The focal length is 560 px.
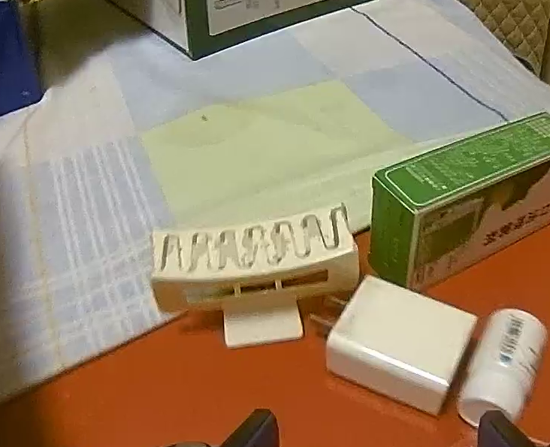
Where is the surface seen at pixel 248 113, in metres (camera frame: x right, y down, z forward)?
(-0.019, -0.073, 0.367)

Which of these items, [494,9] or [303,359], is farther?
[494,9]

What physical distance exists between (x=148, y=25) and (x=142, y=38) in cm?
2.0

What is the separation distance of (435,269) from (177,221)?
0.446 feet

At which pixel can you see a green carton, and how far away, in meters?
[469,205], 0.234 meters

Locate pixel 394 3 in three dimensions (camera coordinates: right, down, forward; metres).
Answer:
(0.104, -0.208, 0.488)

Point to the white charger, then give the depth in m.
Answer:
[400, 353], 0.207 m

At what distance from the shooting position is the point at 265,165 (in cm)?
32.6

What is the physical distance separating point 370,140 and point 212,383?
0.597ft

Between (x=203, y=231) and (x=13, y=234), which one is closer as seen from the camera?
(x=203, y=231)

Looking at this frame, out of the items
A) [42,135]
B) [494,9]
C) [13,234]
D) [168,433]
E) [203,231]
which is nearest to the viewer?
[168,433]

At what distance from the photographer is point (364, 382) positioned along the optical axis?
218 mm

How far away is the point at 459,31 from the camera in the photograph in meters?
0.453

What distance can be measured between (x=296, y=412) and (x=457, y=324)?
75mm

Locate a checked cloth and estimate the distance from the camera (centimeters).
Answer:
(242, 138), 34.7 centimeters

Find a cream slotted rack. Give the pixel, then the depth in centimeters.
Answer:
[254, 258], 22.5 centimeters

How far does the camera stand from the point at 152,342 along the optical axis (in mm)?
248

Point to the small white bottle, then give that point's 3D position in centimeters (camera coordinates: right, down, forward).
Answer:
(503, 363), at (8.7, 5.3, 19.7)

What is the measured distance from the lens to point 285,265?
222 millimetres

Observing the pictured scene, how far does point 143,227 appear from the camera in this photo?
296mm

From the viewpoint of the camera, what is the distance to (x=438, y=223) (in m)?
0.231

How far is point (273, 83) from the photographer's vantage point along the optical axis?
393 millimetres
